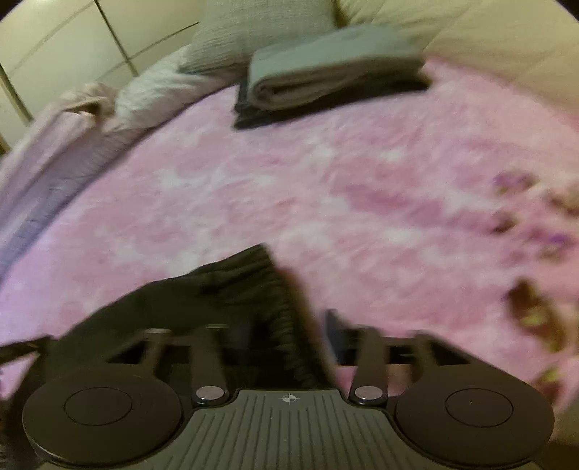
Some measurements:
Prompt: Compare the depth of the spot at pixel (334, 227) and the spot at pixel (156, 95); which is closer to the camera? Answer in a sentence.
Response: Between the spot at pixel (334, 227) and the spot at pixel (156, 95), the one closer to the camera is the spot at pixel (334, 227).

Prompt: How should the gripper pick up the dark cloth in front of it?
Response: Pinch a raised fold of the cloth between the jaws and lift it slowly so it doesn't snag or drag the cover beneath.

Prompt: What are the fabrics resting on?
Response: They are on a soft pink and white patterned cover, which looks like it is spread over a bed.

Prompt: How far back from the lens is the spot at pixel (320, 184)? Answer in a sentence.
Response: Seen from the camera, the spot at pixel (320, 184) lies at a depth of 0.261 m.

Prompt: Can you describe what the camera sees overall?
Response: A black two-jawed gripper is at the bottom of the view, over a crumpled dark cloth. Behind it is a pink and white patterned cover, with a small stack of folded grey and dark cloth near the top. There is more pale fabric along the back and the left side.

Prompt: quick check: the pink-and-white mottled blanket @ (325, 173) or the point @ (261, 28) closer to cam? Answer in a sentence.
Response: Of the two, the pink-and-white mottled blanket @ (325, 173) and the point @ (261, 28), the one nearest the camera is the pink-and-white mottled blanket.

